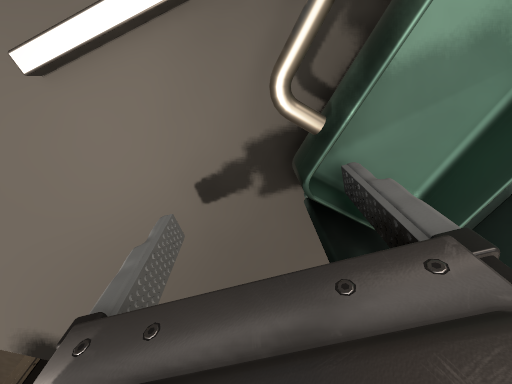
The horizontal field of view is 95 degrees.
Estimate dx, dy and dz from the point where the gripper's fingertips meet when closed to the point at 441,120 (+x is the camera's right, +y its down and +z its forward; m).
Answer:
(0.114, -0.052, -0.008)

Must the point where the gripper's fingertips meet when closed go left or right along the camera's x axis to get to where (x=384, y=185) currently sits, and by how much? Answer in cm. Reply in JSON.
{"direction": "right", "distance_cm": 5.9}

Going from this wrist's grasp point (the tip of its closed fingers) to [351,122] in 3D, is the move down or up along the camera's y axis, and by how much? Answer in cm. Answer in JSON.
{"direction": "up", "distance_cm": 5.0}

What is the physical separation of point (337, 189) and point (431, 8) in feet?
0.349

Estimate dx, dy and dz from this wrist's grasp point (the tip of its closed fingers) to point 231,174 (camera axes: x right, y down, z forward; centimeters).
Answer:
(-2.1, -2.1, 3.1)

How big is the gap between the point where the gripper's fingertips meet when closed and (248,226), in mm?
59

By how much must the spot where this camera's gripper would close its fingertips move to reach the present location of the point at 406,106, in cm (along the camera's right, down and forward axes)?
(8.9, -5.9, -1.2)

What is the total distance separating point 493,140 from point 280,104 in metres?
0.134

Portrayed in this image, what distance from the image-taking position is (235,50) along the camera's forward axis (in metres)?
0.147

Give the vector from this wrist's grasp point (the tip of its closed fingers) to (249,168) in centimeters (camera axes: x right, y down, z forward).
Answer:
(-0.6, -2.6, 3.0)

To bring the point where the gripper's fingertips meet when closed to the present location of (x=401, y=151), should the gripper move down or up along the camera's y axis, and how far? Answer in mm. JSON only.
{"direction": "up", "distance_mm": 34}

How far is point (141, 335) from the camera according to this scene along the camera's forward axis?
0.198 feet

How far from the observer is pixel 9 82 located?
0.497ft

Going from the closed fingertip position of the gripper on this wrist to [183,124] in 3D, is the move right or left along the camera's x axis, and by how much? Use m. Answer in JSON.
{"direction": "left", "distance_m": 0.053}

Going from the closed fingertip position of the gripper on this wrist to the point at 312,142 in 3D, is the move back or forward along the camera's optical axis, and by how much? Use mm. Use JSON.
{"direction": "back", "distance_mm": 21}

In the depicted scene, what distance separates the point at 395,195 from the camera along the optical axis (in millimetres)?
100

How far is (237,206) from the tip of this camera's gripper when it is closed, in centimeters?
4.8

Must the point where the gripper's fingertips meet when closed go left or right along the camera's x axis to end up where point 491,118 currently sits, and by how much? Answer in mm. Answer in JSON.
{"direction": "right", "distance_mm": 144}

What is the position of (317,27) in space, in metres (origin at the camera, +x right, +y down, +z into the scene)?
(0.025, -0.067, 0.095)

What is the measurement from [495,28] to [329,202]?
12.7cm
